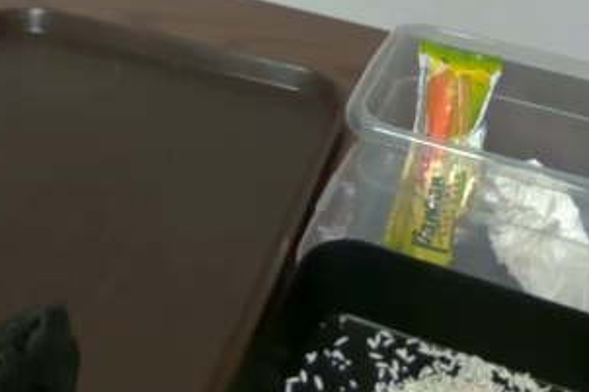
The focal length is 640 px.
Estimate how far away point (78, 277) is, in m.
0.303
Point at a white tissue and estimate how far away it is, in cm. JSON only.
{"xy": [543, 244], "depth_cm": 32.8}
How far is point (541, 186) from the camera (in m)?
0.306
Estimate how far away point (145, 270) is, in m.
0.314
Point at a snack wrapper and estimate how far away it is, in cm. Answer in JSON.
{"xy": [461, 73], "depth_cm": 35.0}
